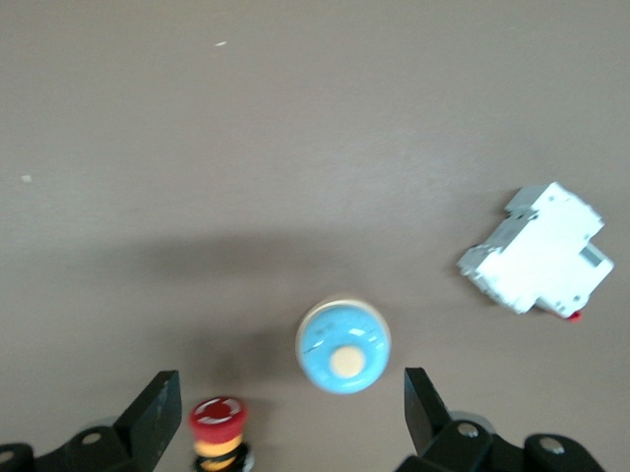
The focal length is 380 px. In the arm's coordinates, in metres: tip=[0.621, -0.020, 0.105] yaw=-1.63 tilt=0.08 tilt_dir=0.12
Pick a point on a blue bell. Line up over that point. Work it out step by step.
Blue bell: at (343, 347)
Where the gripper would land: (302, 314)
Offset right in the image ~ 0.026 m
Offset up in the image ~ -0.011 m
Image right, in the arm's axes = (cos(yaw), sin(yaw)) = (cos(-1.63), sin(-1.63)) = (-0.059, -0.998)
Image up, in the arm's axes = (-sin(yaw), cos(yaw)) = (0.998, -0.059)
Move = offset right * image right + offset up * image up = 0.026 * (-0.059, -0.998) + (-0.011) * (0.998, -0.059) = (-0.013, -0.025) m
Goal = tip + move = (0.621, -0.020) + (-0.013, -0.025) = (0.608, -0.045) m
Distance to move = sqrt((-0.013)**2 + (-0.025)**2) = 0.028 m
Already lined up (within 0.02 m)? 0.028 >= 0.02, so no
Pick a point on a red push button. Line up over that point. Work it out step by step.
Red push button: at (218, 418)
Where the gripper would land: (302, 314)
Offset right in the image ~ -0.057 m
Offset up in the image ~ -0.065 m
Image right, in the arm's axes = (cos(yaw), sin(yaw)) = (cos(-1.63), sin(-1.63)) = (-0.059, -0.998)
Image up, in the arm's axes = (-sin(yaw), cos(yaw)) = (0.998, -0.059)
Move = offset right * image right + offset up * image up = -0.057 * (-0.059, -0.998) + (-0.065) * (0.998, -0.059) = (-0.062, 0.061) m
Goal = tip + move = (0.621, -0.020) + (-0.062, 0.061) = (0.559, 0.041) m
Distance to move = sqrt((-0.062)**2 + 0.061**2) = 0.087 m
Already lined up (within 0.02 m)? 0.087 >= 0.02, so no
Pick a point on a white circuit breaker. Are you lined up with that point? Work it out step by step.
White circuit breaker: at (535, 251)
Where the gripper would land: (302, 314)
Offset right in the image ~ 0.148 m
Offset up in the image ~ 0.046 m
Image right, in the arm's axes = (cos(yaw), sin(yaw)) = (cos(-1.63), sin(-1.63)) = (-0.059, -0.998)
Image up, in the arm's axes = (-sin(yaw), cos(yaw)) = (0.998, -0.059)
Move = offset right * image right + offset up * image up = 0.148 * (-0.059, -0.998) + 0.046 * (0.998, -0.059) = (0.037, -0.150) m
Goal = tip + move = (0.621, -0.020) + (0.037, -0.150) = (0.658, -0.170) m
Distance to move = sqrt(0.037**2 + (-0.150)**2) = 0.154 m
Lined up (within 0.02 m)? 0.154 >= 0.02, so no
